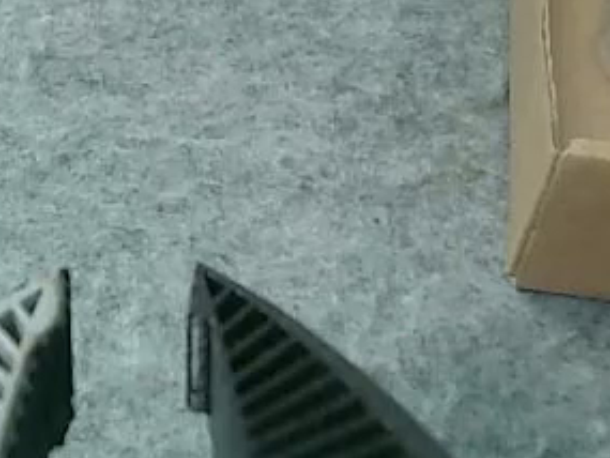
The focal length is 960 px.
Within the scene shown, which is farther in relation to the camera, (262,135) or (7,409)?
(262,135)

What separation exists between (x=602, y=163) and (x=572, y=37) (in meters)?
0.107

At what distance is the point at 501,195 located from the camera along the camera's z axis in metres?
0.268

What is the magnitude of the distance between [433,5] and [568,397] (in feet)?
0.440

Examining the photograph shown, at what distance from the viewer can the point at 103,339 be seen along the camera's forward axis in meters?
0.240

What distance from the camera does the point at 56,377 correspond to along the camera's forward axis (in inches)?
4.63

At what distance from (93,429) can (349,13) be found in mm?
155

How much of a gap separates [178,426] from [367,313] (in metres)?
0.054

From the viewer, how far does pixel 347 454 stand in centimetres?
9.3

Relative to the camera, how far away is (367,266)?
25.4cm

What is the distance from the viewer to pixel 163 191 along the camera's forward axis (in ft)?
0.875

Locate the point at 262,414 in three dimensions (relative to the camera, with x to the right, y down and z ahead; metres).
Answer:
(-0.004, 0.019, 0.100)

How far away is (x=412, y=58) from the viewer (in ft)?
0.975

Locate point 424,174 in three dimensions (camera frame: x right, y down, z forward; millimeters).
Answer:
(33, -15, 271)

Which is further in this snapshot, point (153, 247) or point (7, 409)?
point (153, 247)

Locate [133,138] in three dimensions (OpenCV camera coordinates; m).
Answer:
(-0.050, -0.026, 0.278)

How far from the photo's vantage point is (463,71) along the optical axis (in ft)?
0.964

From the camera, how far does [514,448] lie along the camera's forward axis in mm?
228

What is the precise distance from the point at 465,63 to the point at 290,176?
0.068 m

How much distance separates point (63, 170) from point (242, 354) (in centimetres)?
17.5
